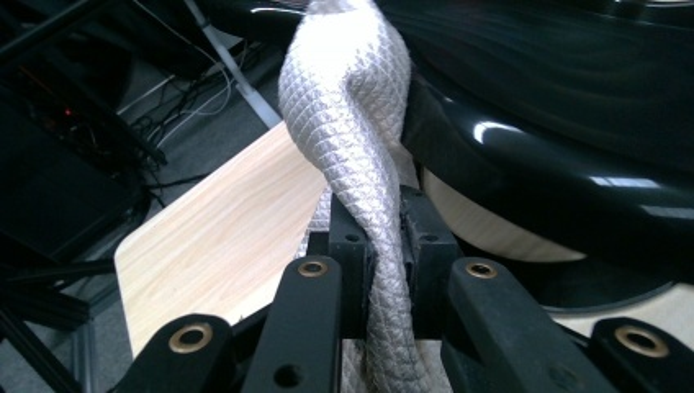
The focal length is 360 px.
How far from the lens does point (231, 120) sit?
166.9 centimetres

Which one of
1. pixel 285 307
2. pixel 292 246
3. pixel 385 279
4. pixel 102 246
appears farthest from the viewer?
pixel 102 246

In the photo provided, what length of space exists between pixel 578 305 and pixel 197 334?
10.71 inches

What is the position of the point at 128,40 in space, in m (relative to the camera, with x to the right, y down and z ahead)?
(-1.011, -0.728, 1.638)

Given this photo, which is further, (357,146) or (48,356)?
(48,356)

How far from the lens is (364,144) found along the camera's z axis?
9.3cm

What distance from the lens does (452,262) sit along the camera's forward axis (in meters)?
0.079

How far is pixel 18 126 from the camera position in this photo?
1100 mm

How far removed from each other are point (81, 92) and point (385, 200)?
1.413 metres

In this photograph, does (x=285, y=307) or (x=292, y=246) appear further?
(x=292, y=246)

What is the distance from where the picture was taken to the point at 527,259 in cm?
28.2

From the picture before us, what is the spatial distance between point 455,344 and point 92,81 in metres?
2.124

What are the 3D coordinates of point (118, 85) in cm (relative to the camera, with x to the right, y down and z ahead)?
(-114.9, -55.9, 178.3)

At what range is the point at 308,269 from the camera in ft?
0.245

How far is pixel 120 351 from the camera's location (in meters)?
1.122

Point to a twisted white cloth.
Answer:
(352,105)

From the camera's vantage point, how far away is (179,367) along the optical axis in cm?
5.2

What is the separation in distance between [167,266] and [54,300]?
3.603ft
